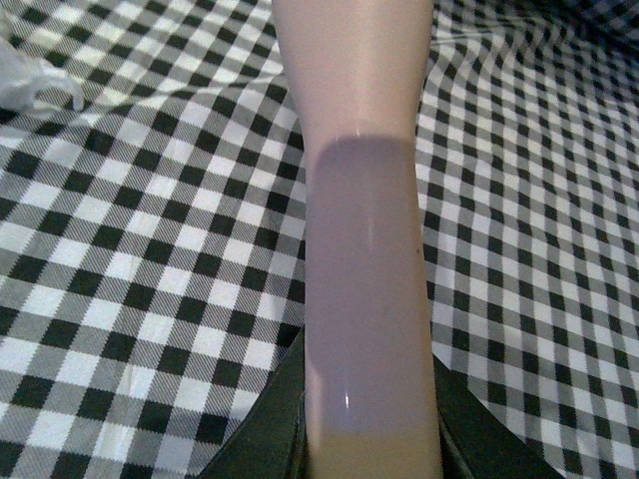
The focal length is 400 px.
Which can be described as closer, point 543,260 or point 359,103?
point 359,103

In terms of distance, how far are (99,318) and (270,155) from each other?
0.349 feet

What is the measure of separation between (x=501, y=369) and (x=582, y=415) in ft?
0.16

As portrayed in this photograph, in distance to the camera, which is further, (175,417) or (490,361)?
(490,361)

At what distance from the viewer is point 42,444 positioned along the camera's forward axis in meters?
0.13

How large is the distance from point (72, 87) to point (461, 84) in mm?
237

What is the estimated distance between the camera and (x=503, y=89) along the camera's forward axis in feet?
0.96

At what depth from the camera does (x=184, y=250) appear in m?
0.17

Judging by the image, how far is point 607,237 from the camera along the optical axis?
0.26 metres

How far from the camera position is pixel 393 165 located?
0.262 feet

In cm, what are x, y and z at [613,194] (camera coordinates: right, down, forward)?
(21.0, -3.6, 28.1)

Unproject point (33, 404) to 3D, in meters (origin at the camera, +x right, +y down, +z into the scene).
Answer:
(-0.095, 0.054, 0.131)

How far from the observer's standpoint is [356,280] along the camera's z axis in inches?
2.85

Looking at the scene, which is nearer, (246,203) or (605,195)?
(246,203)

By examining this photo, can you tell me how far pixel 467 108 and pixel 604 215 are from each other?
118 millimetres

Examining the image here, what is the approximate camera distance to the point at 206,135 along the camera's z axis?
19.2 centimetres

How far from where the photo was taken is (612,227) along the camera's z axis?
266 mm
